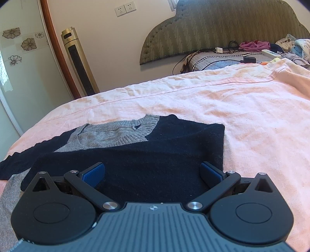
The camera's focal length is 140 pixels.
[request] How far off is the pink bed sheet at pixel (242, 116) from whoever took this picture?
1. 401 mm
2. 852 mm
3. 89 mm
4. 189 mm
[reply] 4
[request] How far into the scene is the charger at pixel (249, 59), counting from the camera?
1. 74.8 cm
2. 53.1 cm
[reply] 2
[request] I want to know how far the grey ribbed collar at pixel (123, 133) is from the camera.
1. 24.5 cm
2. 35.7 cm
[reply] 1
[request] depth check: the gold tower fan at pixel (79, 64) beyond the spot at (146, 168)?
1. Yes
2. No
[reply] 1
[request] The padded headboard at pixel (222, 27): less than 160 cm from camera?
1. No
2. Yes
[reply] 2
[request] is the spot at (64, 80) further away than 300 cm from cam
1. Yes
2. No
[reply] 2
